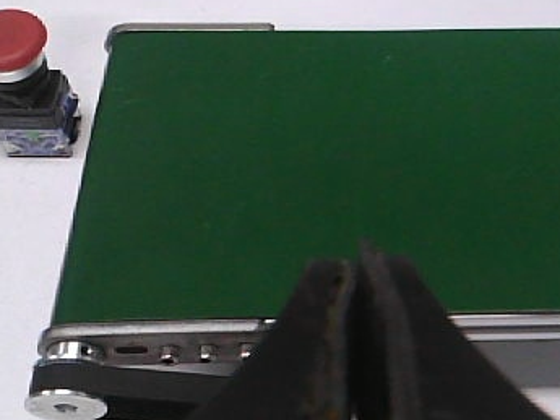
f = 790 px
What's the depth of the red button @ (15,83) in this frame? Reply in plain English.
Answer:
Estimated at 38.2 cm.
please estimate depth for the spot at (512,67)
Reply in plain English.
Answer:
Around 35.9 cm.
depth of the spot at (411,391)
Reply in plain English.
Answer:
The depth is 7.6 cm.
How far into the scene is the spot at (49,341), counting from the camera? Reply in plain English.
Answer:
29.7 cm.
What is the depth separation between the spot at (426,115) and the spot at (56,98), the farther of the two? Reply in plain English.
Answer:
Around 5.9 cm, I think.
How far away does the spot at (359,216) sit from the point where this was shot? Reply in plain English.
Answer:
Looks like 31.9 cm.
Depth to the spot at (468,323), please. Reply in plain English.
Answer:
Depth: 29.4 cm.
